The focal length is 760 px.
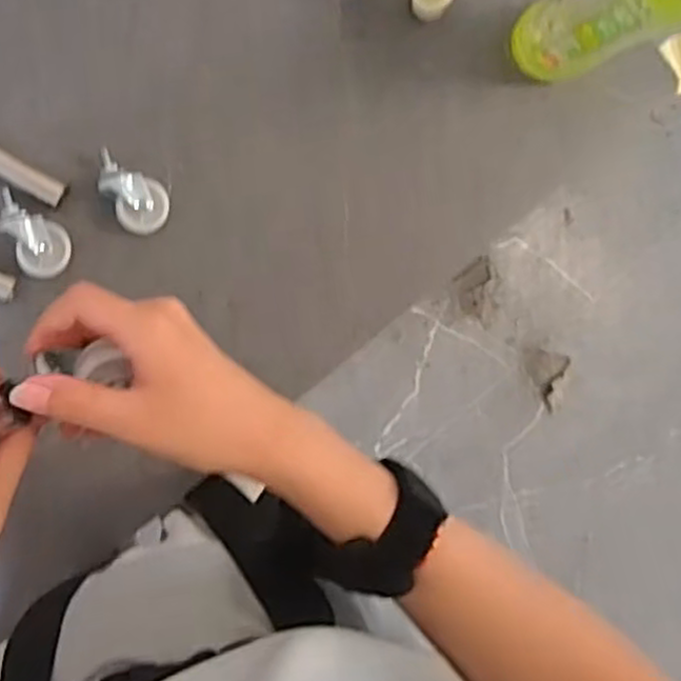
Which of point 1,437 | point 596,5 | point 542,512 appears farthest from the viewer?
point 542,512

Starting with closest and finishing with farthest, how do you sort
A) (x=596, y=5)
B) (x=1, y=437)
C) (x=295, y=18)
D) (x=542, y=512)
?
(x=1, y=437)
(x=596, y=5)
(x=295, y=18)
(x=542, y=512)

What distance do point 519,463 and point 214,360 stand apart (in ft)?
3.90

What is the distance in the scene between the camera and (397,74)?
1.988ft

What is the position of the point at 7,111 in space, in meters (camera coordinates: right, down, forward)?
(-0.248, -0.171, 0.518)

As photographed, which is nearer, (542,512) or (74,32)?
(74,32)

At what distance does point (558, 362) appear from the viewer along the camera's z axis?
148.9cm

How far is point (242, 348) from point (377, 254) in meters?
0.13

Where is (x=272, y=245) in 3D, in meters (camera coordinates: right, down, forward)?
(-0.055, -0.075, 0.581)

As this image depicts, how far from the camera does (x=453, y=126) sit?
0.62 meters

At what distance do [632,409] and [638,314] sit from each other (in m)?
0.17

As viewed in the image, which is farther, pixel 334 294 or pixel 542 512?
pixel 542 512

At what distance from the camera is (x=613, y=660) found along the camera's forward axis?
0.38 m

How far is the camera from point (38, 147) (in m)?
0.53

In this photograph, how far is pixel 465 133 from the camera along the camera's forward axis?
0.62m

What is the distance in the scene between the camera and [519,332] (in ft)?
4.75

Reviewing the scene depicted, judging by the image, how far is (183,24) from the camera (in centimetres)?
55.1

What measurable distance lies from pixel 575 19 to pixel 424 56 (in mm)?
114

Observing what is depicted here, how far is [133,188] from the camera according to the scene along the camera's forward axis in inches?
20.70

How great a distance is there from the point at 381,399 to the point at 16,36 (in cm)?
98.5

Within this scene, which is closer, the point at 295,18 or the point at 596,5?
the point at 596,5

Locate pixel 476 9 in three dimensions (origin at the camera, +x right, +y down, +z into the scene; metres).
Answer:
(0.106, -0.269, 0.615)

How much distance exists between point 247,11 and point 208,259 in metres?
0.20
